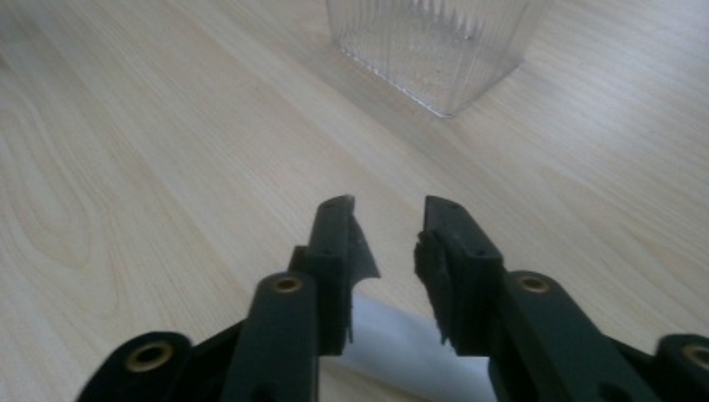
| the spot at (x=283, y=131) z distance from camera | 199 mm. |
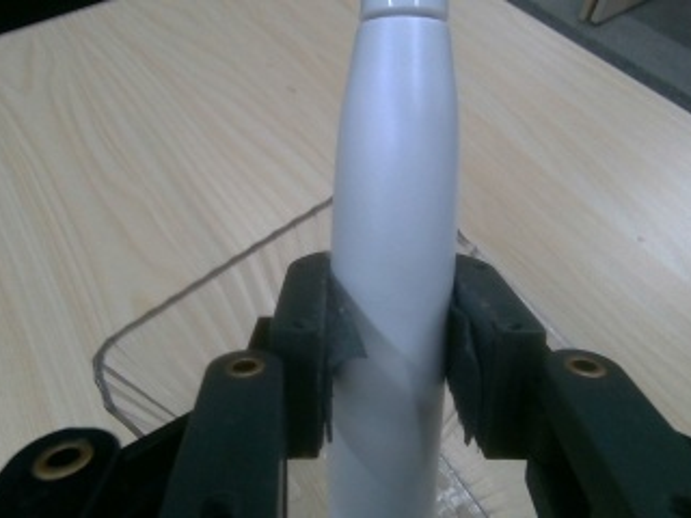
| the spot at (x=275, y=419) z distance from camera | 58 mm. |
